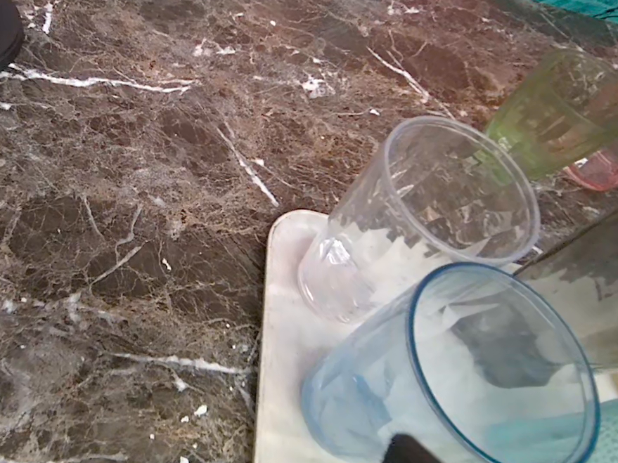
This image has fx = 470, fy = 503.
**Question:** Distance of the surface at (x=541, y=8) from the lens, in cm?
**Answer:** Somewhere near 70.2 cm.

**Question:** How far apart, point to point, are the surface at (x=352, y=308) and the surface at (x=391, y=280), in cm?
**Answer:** approx 5.5 cm

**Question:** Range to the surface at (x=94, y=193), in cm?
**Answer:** Maybe 33.8 cm.

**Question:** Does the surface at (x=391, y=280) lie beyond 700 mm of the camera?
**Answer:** No.

